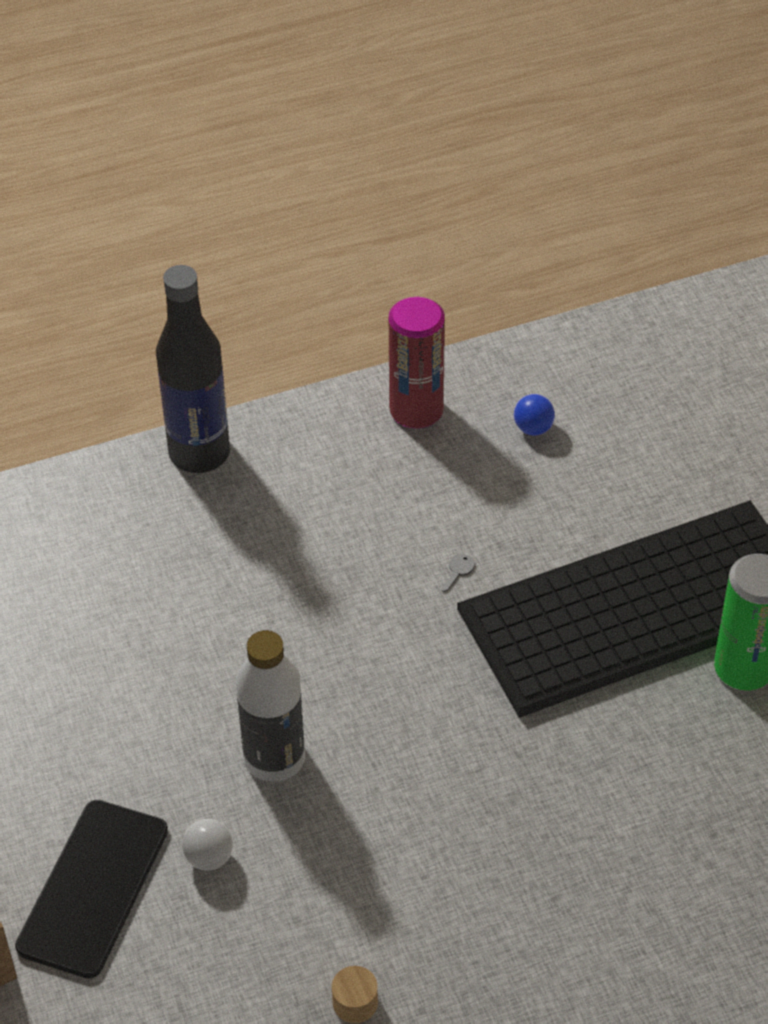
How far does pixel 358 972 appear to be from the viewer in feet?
5.825

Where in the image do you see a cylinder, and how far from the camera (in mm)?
[354,994], 1763 mm

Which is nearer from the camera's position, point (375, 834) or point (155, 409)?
point (375, 834)

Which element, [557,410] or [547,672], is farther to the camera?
[557,410]

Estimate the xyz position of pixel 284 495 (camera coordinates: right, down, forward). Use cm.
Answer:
(-9.4, -1.6, 212.7)

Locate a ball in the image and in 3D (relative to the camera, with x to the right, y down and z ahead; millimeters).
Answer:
(534, 414), at (143, -93, 2143)

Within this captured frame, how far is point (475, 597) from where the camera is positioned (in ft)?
6.659

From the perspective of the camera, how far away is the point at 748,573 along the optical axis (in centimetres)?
189.2

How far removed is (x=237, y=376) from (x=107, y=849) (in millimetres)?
1707

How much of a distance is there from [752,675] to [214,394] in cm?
55.2

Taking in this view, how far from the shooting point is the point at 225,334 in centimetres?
356.5

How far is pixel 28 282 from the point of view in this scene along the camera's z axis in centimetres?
364.5

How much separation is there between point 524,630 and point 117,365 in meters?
1.651

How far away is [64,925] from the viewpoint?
71.89 inches

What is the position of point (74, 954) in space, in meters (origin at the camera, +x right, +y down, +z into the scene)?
(-0.249, 0.356, 1.809)

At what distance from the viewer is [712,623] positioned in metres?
2.008

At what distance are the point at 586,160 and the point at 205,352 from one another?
6.260 feet

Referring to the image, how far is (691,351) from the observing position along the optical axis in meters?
2.243
